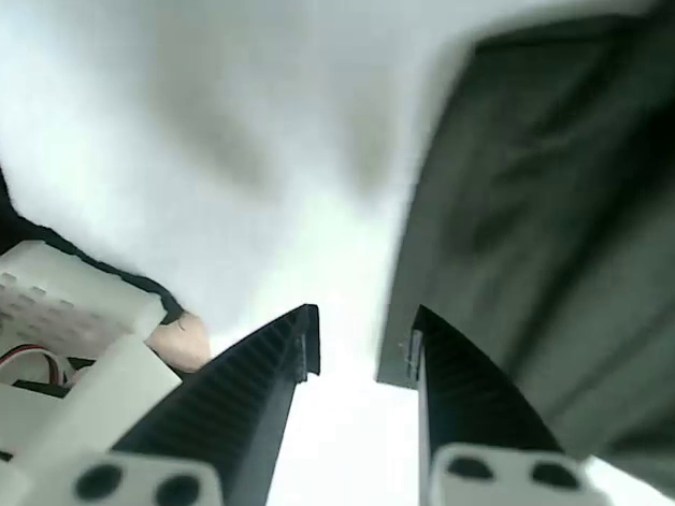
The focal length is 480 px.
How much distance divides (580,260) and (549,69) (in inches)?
2.06

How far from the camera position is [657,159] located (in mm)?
112

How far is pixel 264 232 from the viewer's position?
0.15 meters

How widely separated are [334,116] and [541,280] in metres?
0.07

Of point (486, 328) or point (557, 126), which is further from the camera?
point (486, 328)

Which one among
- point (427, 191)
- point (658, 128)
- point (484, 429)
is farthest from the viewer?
point (427, 191)

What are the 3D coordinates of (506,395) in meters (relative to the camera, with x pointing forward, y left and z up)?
(0.095, -0.033, -0.028)

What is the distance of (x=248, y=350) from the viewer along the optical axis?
0.11 metres

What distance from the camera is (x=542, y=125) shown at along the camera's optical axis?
11.5cm

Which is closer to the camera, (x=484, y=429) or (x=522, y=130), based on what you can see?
(x=484, y=429)

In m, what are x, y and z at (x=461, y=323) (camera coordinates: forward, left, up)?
(0.153, -0.039, -0.023)

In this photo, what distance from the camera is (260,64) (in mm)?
125

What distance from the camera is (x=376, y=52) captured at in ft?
0.38

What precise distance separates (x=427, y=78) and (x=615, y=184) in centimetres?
5.3

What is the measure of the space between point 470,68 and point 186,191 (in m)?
0.09

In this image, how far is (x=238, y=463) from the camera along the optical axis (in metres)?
0.08

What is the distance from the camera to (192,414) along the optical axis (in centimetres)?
9.1

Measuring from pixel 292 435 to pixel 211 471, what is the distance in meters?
0.14

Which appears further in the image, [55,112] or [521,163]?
[55,112]

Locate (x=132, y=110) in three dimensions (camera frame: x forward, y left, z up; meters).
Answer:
(0.141, 0.059, 0.041)

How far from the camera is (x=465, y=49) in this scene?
0.11 metres

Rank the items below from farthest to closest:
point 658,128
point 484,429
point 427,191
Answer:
point 427,191 > point 658,128 > point 484,429
